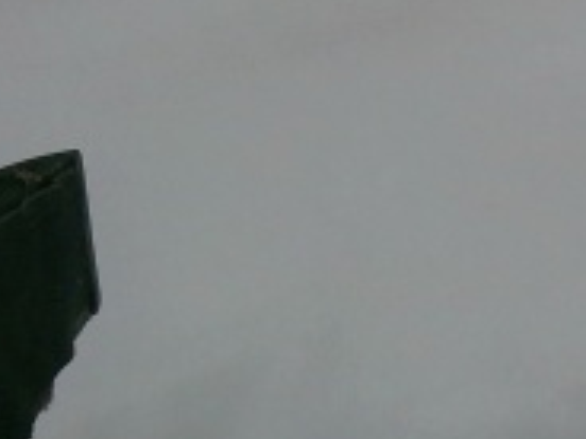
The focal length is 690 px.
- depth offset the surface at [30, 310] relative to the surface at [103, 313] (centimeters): -12.8
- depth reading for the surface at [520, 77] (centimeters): 28.7
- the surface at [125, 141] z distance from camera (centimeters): 26.7
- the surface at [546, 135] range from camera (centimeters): 25.7
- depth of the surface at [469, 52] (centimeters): 30.6
